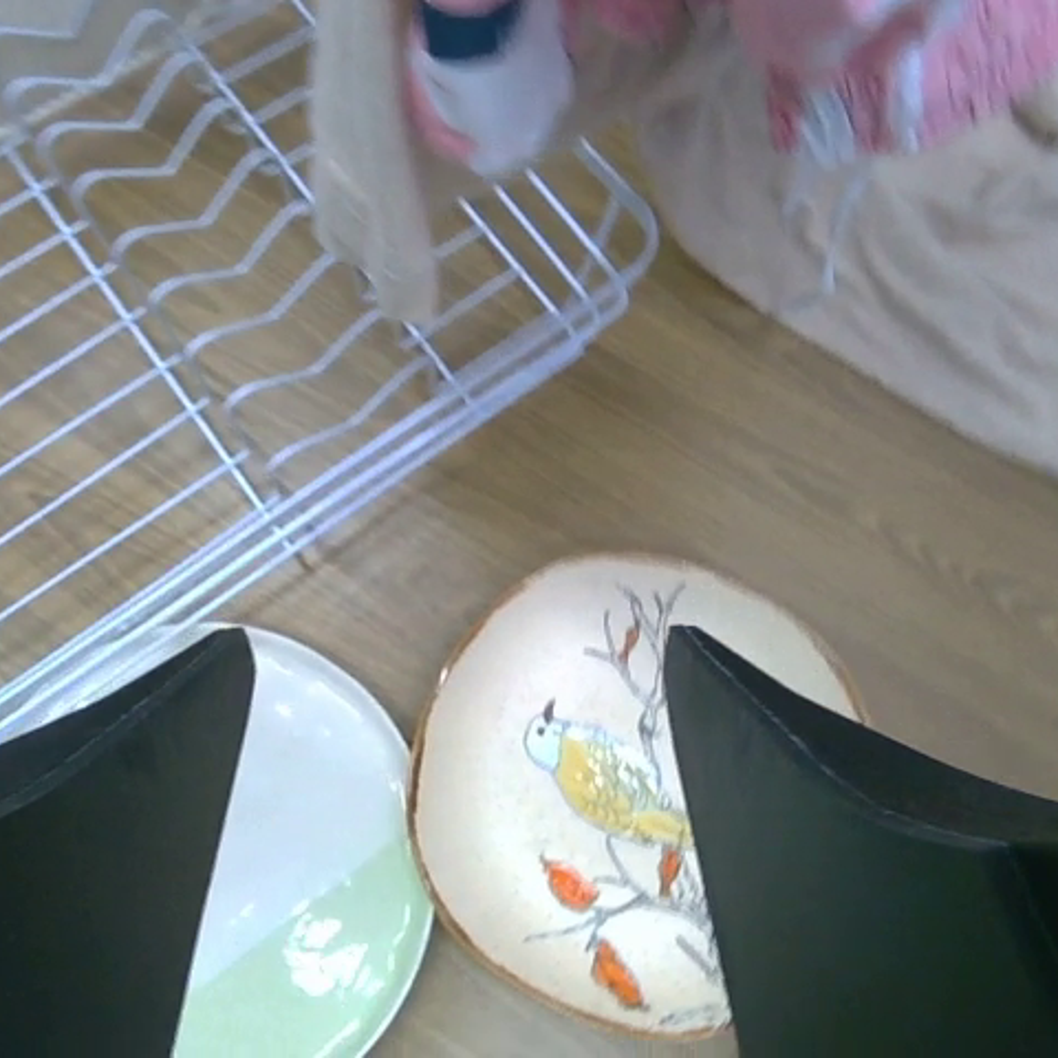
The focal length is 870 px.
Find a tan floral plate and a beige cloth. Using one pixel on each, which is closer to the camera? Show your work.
Tan floral plate: at (549, 825), depth ≈ 37.6 cm
Beige cloth: at (990, 258), depth ≈ 44.6 cm
Compare the depths: 37.6 < 44.6
Closer: tan floral plate
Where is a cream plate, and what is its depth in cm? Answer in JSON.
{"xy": [314, 931], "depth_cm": 36.8}
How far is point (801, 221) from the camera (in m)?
0.430
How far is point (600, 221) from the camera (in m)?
0.457
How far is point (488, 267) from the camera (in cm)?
44.5
